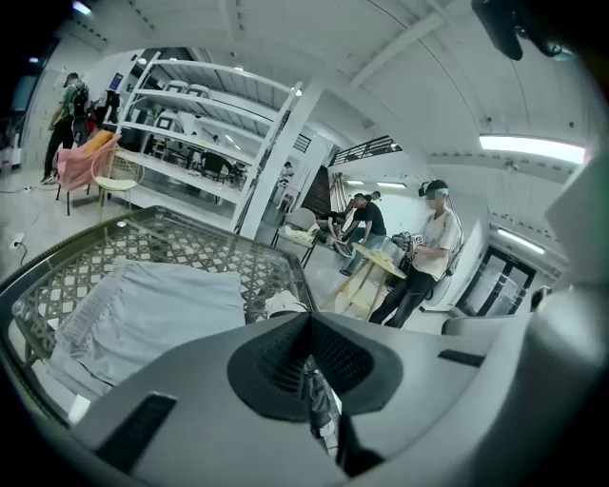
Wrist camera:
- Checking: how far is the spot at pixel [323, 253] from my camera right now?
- That's 2.498 m.
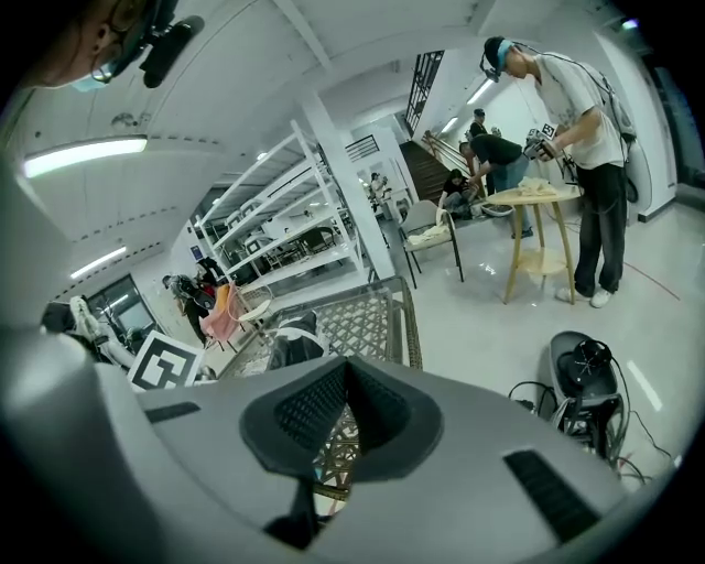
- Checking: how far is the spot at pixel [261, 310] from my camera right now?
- That's 1.648 m.
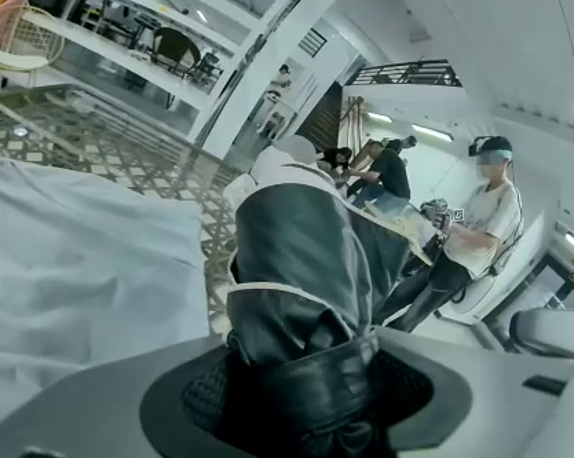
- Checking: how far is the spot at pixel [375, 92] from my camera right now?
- That's 4.472 m.
